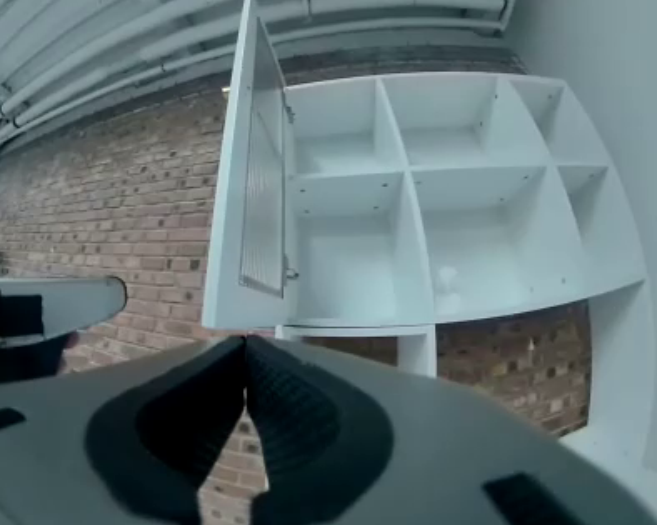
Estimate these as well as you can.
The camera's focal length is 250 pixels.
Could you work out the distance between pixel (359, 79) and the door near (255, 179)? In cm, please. 53.3 cm
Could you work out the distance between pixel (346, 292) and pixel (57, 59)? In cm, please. 238.5 cm
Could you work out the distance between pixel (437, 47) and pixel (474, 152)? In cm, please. 75.2 cm
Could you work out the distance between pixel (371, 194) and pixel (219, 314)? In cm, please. 52.4 cm
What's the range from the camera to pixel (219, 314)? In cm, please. 20.7 cm
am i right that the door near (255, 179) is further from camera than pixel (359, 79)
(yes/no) No
